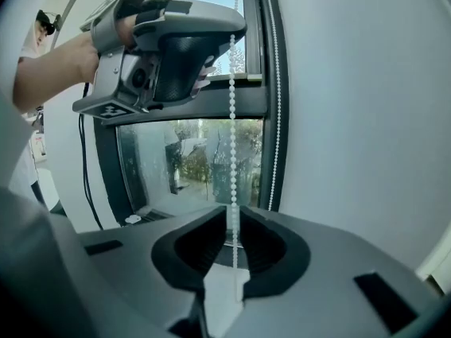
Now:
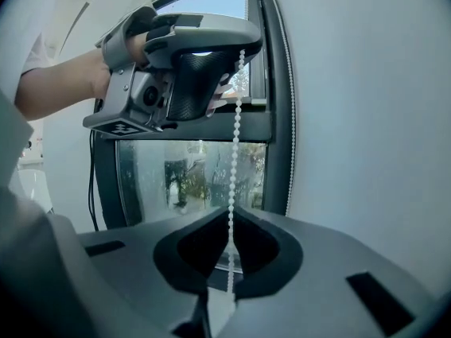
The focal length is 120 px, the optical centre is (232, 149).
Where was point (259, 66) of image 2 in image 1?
[255, 43]
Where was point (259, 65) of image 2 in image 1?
[255, 43]
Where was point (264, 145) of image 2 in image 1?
[261, 122]
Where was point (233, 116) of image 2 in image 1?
[227, 93]
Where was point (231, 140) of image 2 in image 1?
[227, 116]
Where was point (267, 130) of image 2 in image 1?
[263, 105]
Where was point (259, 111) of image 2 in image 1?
[255, 86]
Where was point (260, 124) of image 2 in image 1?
[256, 99]
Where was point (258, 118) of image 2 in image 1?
[254, 93]
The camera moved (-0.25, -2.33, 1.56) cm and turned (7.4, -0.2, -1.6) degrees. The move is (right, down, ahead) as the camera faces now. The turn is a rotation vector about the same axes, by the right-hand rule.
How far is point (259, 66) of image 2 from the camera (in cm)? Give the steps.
Match in image 1: (255, 43)
Lens distortion: too large to triangulate
Depth ≈ 23.3 cm
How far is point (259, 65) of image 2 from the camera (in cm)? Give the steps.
Match in image 1: (255, 43)
Lens distortion: too large to triangulate
Depth ≈ 23.3 cm
